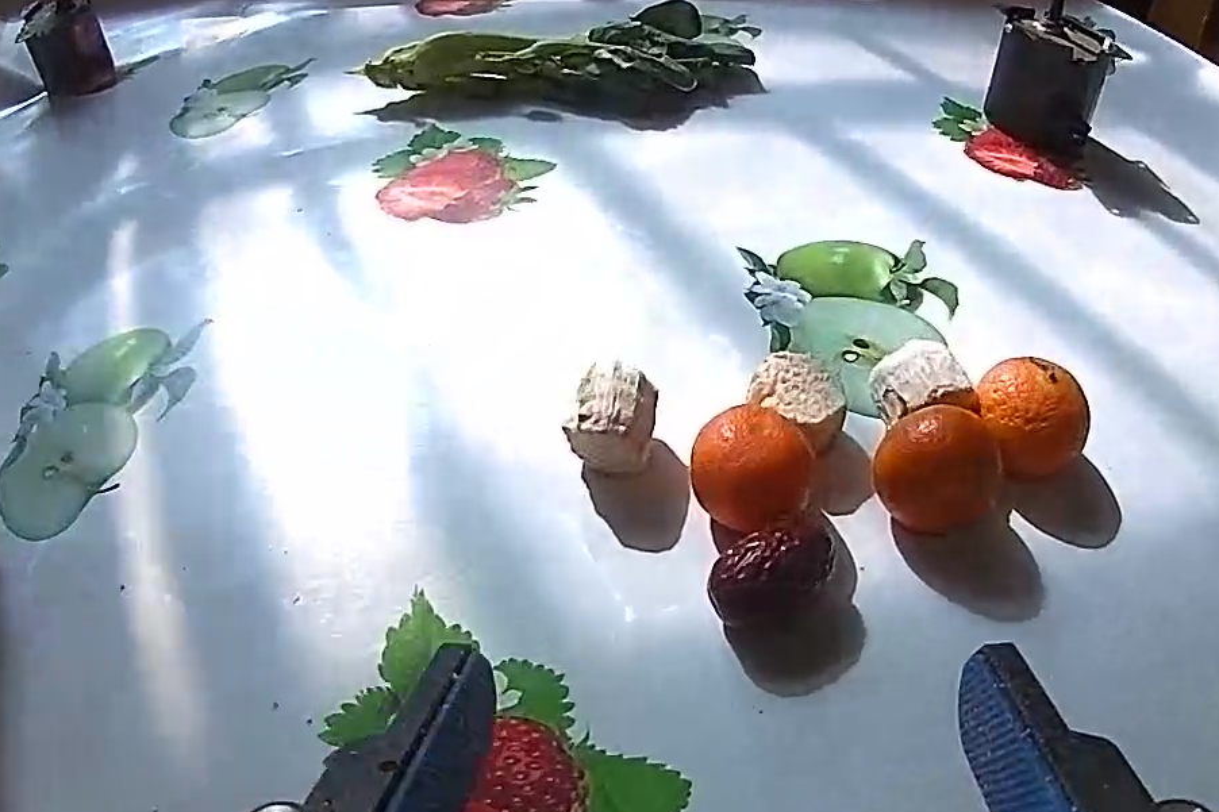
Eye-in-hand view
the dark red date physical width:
3.1 cm
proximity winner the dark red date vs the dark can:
The dark red date
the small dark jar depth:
38.0 cm
